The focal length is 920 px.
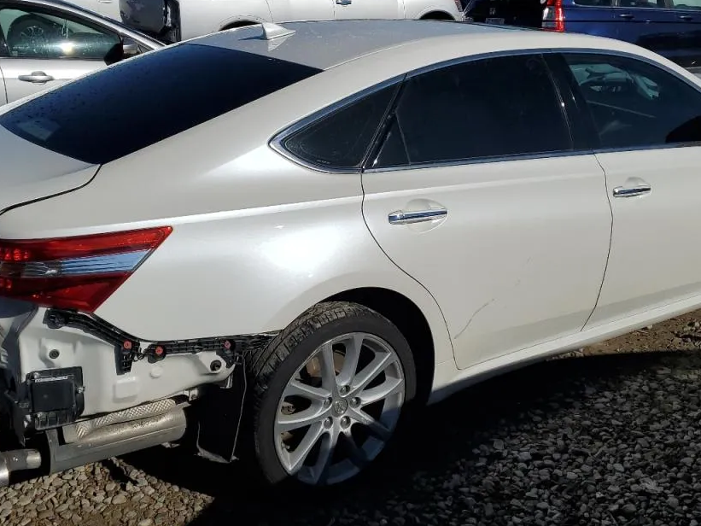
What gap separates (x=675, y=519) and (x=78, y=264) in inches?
86.4

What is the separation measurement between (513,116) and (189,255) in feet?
5.05

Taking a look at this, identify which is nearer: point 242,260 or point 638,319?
point 242,260

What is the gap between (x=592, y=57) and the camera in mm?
3992

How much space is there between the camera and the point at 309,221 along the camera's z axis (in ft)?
9.81

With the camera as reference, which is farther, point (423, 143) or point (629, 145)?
point (629, 145)

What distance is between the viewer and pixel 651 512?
3284mm

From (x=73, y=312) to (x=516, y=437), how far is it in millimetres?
1904

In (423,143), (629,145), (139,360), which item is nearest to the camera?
(139,360)

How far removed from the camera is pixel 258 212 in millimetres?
2916

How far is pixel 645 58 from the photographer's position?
416cm

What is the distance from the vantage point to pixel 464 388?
3646 mm

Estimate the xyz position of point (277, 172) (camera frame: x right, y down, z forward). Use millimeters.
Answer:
(-241, -296, 3020)

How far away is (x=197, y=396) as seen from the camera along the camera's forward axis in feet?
9.79

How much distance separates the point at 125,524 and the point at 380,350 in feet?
3.43

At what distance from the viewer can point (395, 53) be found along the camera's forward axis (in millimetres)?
3447

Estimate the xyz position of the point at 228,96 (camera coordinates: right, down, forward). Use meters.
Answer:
(-0.43, -0.59, 3.25)

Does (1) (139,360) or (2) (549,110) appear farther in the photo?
(2) (549,110)

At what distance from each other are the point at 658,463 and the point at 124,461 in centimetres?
205

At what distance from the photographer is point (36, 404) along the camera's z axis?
267 centimetres

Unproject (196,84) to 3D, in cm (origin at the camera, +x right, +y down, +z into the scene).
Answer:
(-57, -67, 343)

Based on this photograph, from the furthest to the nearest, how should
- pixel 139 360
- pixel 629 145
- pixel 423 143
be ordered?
1. pixel 629 145
2. pixel 423 143
3. pixel 139 360

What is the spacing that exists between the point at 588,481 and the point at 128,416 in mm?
1714
